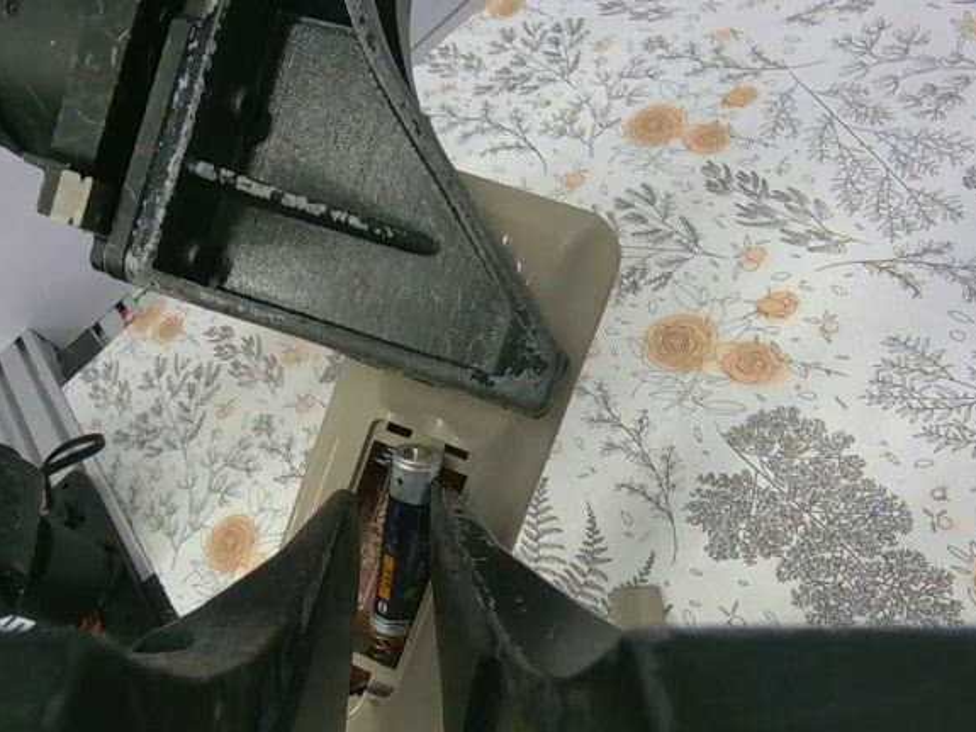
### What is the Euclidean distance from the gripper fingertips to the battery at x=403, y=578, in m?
0.017

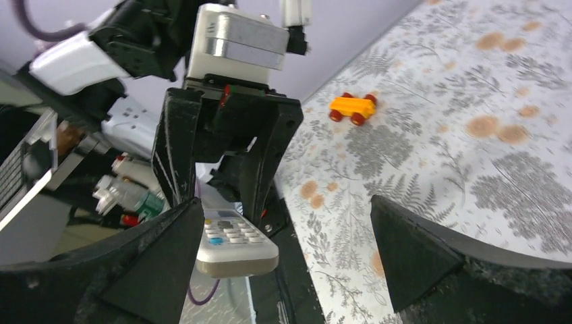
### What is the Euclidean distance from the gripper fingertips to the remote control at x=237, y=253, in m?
0.049

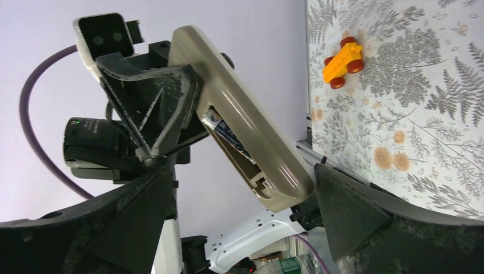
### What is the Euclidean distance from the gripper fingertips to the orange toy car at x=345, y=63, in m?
0.377

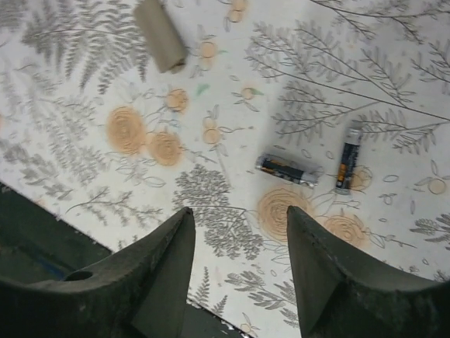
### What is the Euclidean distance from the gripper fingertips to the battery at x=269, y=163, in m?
0.084

